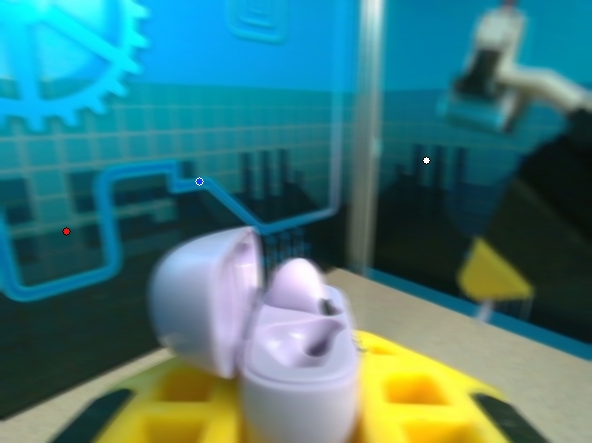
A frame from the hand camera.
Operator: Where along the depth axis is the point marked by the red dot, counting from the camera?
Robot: 17.8 inches
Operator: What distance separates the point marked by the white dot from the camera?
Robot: 28.8 inches
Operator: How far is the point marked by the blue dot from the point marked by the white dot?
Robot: 17.8 inches
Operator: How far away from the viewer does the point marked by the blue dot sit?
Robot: 22.4 inches
